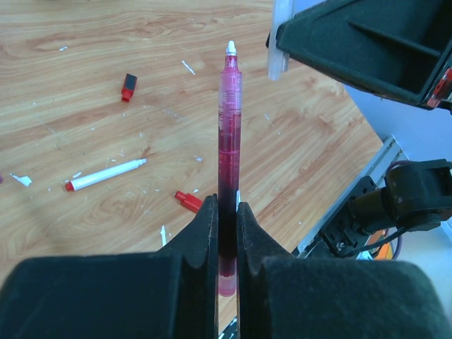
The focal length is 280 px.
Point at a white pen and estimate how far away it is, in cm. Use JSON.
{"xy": [78, 183], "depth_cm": 25.3}
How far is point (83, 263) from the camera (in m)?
0.034
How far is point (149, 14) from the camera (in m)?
0.395
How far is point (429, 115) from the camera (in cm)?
60.2
